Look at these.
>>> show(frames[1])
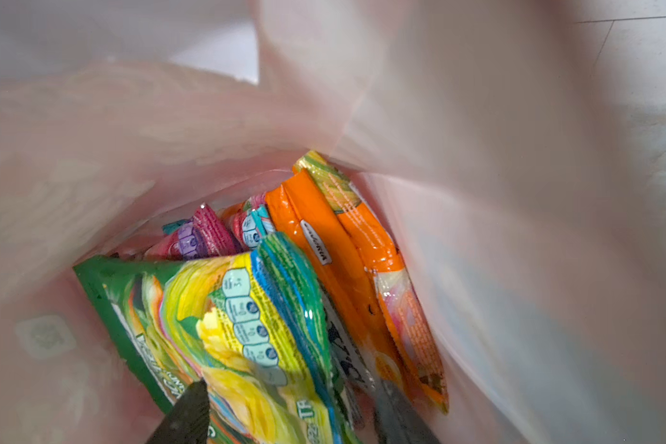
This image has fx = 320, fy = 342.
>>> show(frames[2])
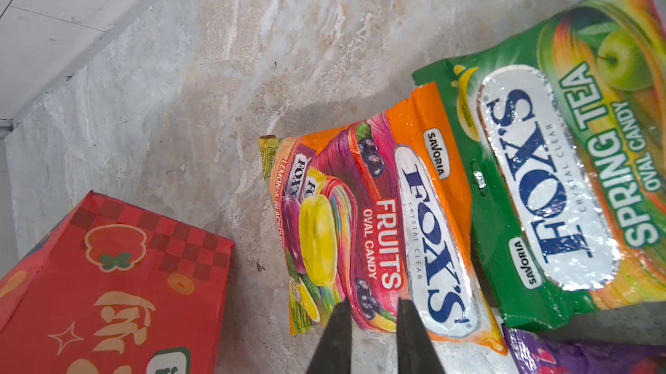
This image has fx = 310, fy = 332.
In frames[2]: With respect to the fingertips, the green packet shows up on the right side of the frame.
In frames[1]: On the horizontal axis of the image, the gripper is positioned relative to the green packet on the right.
